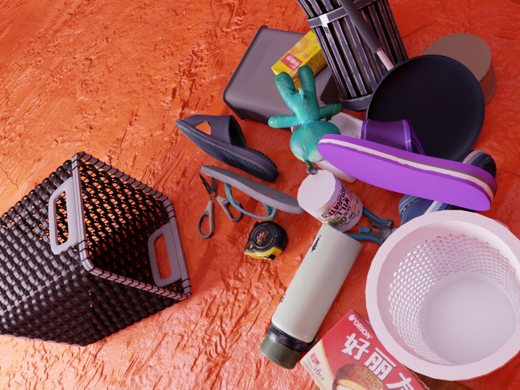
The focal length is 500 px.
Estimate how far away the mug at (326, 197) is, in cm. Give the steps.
Opposite edges: (303, 180), (357, 223)
Actual size parallel to the image plane ≈ 11.8 cm
Size in pixels = √((357 − 303)² + (223 − 180)²) = 69 px
Distance from the camera = focal length × actual size / size in pixels = 500 × 11.8 / 69 = 85.5 cm
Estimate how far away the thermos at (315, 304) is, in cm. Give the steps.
Opposite edges: (341, 232), (276, 364)
Actual size parallel to the image plane ≈ 23.9 cm
Size in pixels = √((341 − 276)² + (364 − 232)²) = 147 px
Distance from the camera = focal length × actual size / size in pixels = 500 × 23.9 / 147 = 81.3 cm
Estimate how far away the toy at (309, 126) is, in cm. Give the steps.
Opposite edges: (304, 65), (313, 174)
Actual size parallel to the image plane ≈ 18.1 cm
Size in pixels = √((313 − 304)² + (174 − 65)²) = 109 px
Distance from the camera = focal length × actual size / size in pixels = 500 × 18.1 / 109 = 83.0 cm
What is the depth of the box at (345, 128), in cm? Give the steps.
Opposite edges: (318, 98), (353, 182)
Actual size parallel to the image plane ≈ 16.3 cm
Size in pixels = √((353 − 318)² + (182 − 98)²) = 91 px
Distance from the camera = focal length × actual size / size in pixels = 500 × 16.3 / 91 = 89.6 cm
